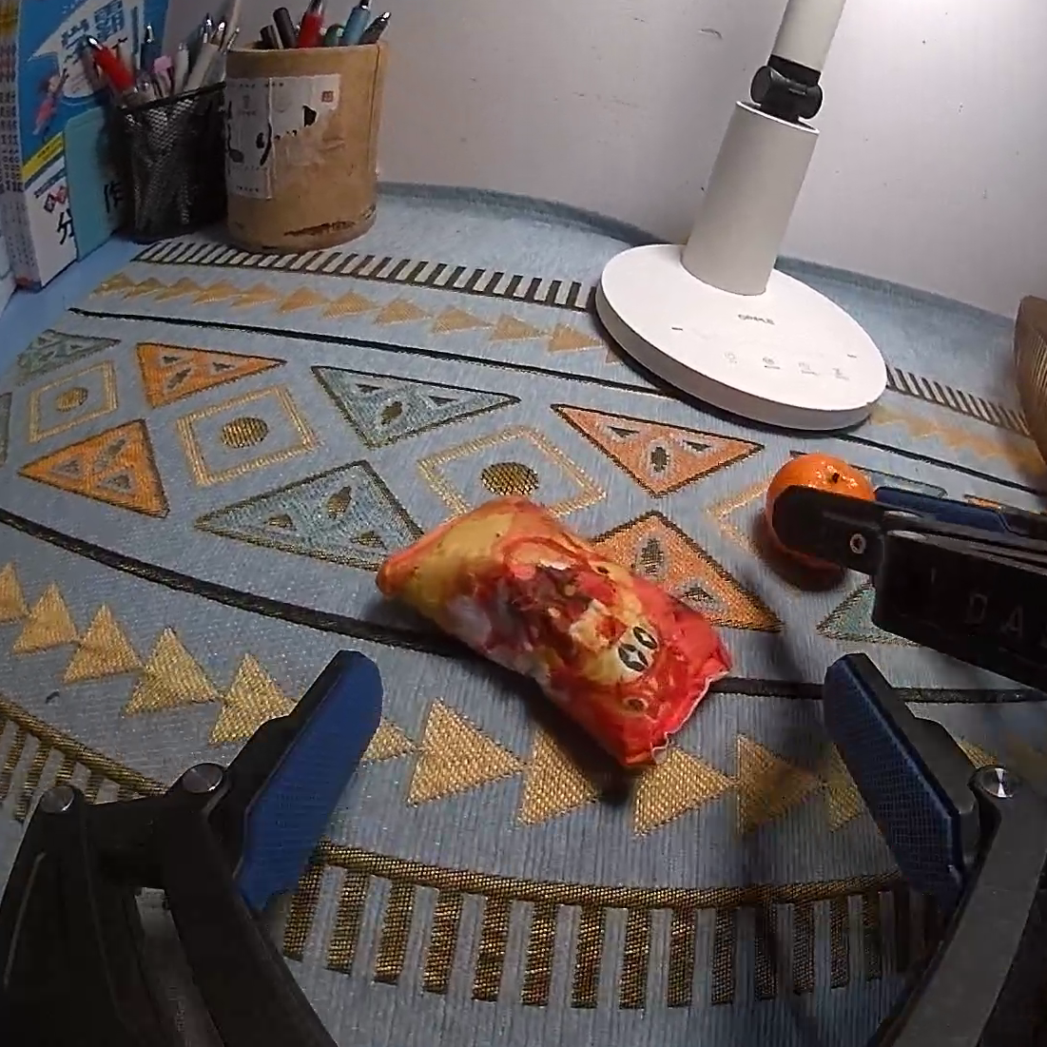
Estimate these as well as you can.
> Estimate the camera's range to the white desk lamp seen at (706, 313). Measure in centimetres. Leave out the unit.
27.3
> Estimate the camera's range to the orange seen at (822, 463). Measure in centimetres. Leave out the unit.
18.0
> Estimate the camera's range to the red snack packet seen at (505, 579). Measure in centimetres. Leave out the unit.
13.6
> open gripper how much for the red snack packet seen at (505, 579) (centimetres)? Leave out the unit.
3.5
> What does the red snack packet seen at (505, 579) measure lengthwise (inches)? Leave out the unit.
3.0
